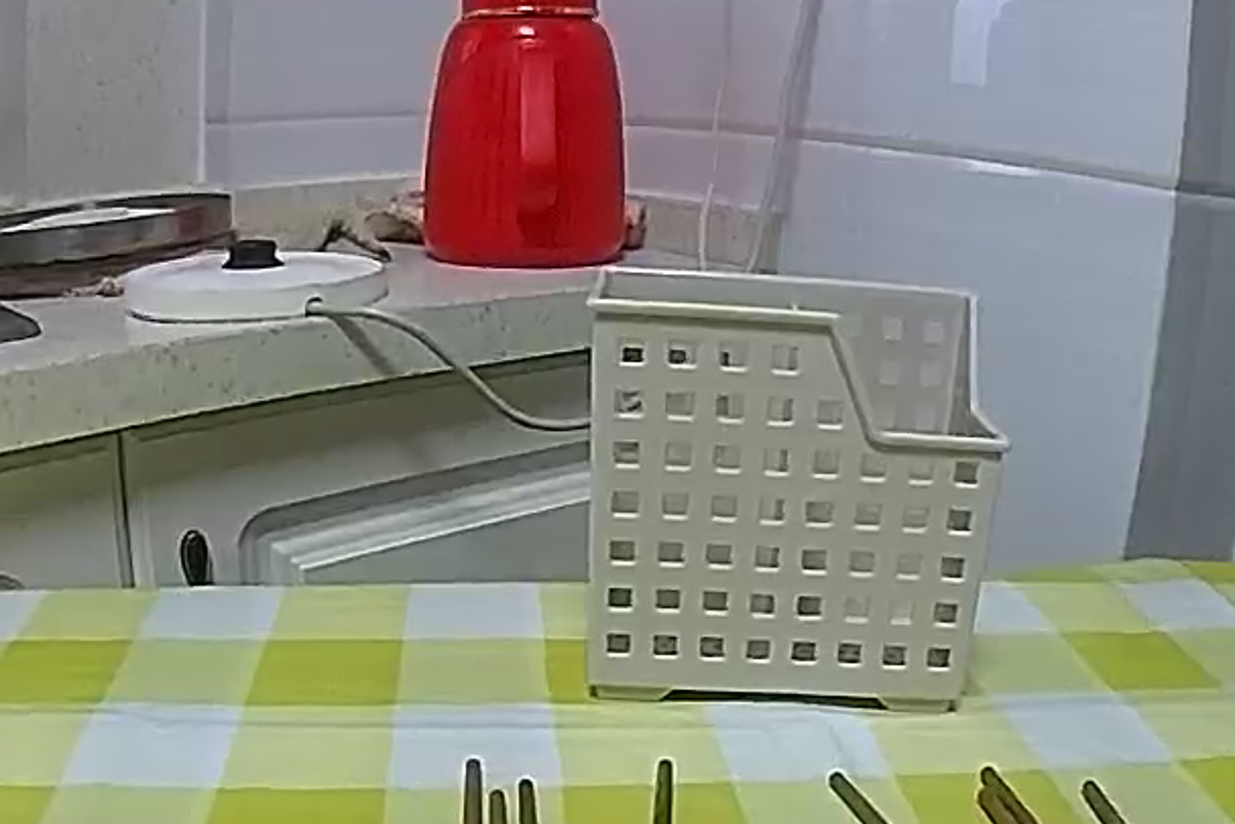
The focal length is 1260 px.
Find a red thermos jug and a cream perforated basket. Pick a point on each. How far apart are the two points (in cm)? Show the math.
Red thermos jug: pixel (530, 108), depth ≈ 74.1 cm
Cream perforated basket: pixel (802, 458), depth ≈ 42.5 cm
Offset across the image ≈ 28.7 cm
Depth offset = 74.1 - 42.5 = 31.6 cm
Straight-line distance = √(offset across the image² + depth offset²) = √(28.7² + 31.6²) = 42.7 cm
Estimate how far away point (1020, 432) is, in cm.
73.7
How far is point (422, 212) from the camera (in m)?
0.900
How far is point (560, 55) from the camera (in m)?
0.760
